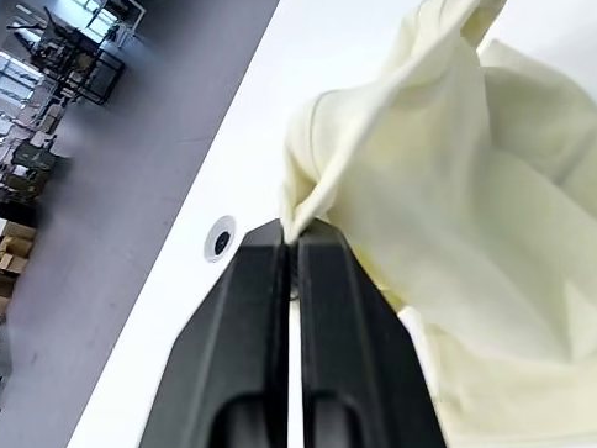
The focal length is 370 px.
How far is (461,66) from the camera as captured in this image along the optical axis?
0.434ft

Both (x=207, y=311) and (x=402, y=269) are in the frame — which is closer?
(x=207, y=311)

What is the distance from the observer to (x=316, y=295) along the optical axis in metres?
0.07

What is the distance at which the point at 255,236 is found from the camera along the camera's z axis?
0.08m

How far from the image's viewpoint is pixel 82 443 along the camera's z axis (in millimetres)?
533

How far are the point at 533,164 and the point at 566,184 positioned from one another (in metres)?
0.02

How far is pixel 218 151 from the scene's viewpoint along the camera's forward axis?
58.6cm

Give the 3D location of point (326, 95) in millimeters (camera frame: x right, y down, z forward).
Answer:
(7, -32, 92)

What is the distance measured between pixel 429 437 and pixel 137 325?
1.837 ft

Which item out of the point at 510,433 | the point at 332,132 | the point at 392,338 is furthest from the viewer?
the point at 510,433

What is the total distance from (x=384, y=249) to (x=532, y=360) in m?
0.11

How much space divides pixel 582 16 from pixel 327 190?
29.4cm

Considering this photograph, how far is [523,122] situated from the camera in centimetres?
21.5

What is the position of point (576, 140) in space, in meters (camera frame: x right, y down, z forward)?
(0.152, -0.046, 0.195)

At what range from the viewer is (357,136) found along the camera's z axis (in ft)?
0.28

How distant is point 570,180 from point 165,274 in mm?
491

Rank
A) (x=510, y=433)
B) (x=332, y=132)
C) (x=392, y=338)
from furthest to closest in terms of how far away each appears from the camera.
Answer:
1. (x=510, y=433)
2. (x=332, y=132)
3. (x=392, y=338)

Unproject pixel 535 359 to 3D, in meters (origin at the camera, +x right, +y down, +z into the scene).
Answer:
(0.104, 0.060, 0.159)

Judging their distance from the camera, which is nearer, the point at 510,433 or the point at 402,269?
the point at 402,269

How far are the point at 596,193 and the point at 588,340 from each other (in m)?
0.07

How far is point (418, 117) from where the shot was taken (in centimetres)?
11.6

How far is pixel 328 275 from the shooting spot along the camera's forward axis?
0.07 metres
